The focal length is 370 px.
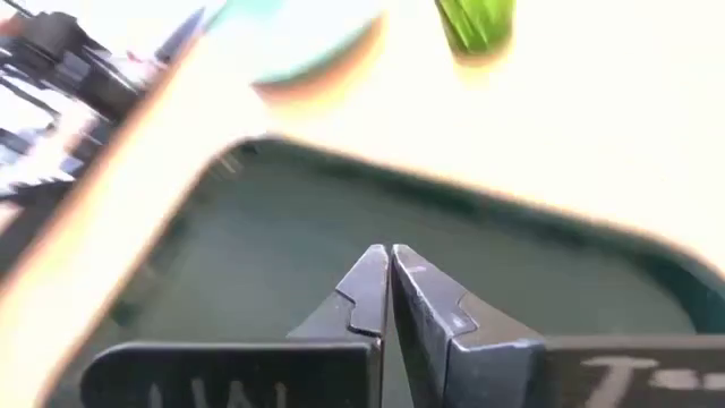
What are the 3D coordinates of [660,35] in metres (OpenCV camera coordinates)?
(0.250, -0.137, 0.305)

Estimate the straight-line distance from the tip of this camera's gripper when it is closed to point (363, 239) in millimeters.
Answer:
200

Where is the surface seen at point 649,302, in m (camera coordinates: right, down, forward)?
(0.181, 0.063, 0.228)

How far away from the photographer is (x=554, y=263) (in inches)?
10.16

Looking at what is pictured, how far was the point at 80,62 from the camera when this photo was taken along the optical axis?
468 mm

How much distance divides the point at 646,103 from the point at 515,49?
122mm

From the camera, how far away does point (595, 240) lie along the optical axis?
0.826ft

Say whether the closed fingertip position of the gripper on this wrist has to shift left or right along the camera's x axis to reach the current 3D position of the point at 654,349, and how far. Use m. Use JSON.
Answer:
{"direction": "right", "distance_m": 0.018}

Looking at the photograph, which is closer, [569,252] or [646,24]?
[569,252]

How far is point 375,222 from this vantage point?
31.3 cm

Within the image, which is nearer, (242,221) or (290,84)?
(242,221)

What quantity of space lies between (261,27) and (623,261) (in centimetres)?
52.7

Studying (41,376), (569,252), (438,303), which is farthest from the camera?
(41,376)

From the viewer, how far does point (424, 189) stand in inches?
12.39

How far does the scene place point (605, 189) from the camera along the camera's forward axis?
26.9 centimetres

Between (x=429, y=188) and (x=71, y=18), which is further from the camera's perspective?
(x=71, y=18)

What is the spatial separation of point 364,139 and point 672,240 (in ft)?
0.843

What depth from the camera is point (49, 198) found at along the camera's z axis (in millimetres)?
490

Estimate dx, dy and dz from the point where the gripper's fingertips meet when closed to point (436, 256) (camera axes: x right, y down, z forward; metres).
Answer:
(0.047, 0.024, 0.172)

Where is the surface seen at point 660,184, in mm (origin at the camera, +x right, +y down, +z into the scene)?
(212, -11, 258)

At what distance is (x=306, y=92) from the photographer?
442 millimetres

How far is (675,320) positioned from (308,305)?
246 mm

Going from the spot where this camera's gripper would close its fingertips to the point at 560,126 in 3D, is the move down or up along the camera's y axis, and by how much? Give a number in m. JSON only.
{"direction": "up", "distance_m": 0.080}

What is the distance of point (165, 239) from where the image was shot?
1.317ft

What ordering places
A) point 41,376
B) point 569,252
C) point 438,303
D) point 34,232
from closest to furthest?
point 438,303 → point 569,252 → point 41,376 → point 34,232

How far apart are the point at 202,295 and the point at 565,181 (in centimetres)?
33.0

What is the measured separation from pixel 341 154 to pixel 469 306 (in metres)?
0.312
